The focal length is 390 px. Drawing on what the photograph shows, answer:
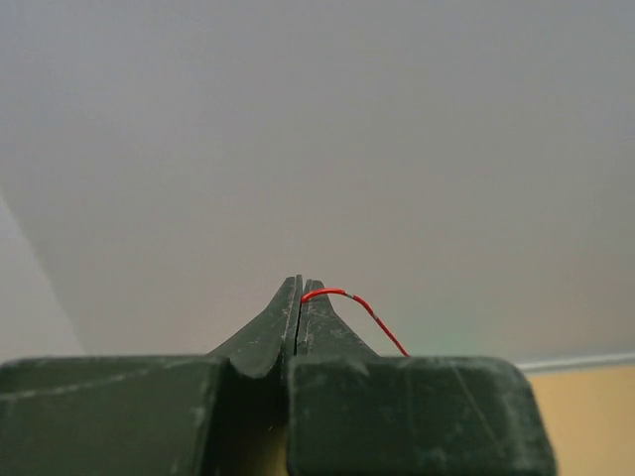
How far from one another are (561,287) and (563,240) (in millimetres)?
106

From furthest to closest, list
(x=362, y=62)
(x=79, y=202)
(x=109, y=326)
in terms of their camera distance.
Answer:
1. (x=109, y=326)
2. (x=79, y=202)
3. (x=362, y=62)

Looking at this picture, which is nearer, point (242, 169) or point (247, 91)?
point (247, 91)

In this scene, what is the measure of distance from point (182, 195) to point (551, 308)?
0.704 metres

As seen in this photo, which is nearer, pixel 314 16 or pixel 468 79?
pixel 314 16

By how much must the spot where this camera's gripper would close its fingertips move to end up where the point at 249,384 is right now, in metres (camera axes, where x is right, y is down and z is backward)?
(-0.002, -0.001, 0.107)

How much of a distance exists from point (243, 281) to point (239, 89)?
11.89 inches

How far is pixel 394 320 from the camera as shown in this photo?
28.66 inches

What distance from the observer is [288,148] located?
0.544 meters

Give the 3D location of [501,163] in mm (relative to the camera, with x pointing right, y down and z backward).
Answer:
(275, -122, -587)

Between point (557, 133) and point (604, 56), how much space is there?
10.9cm

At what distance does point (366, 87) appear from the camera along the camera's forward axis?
51.4cm

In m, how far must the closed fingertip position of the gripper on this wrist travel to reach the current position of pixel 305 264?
0.495

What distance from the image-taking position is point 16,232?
0.548 m

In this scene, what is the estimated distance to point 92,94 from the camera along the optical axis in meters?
0.477

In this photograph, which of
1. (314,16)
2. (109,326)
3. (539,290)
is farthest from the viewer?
(539,290)

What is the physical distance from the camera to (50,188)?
20.91 inches

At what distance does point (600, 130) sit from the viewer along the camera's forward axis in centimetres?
57.4

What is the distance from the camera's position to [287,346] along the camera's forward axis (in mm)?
83

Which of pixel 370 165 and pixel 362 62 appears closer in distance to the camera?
pixel 362 62

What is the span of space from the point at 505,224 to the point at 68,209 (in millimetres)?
675

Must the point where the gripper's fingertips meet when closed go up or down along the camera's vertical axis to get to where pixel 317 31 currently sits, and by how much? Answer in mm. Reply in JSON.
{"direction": "up", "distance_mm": 277}

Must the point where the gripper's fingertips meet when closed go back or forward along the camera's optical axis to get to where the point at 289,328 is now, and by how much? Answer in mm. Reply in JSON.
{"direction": "back", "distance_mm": 56}

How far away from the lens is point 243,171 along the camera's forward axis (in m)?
0.554

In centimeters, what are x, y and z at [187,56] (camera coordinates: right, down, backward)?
(-16.3, -22.9, -47.1)

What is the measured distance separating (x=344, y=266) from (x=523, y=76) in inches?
14.92

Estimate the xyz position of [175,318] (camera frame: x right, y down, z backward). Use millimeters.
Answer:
(-253, 131, -674)
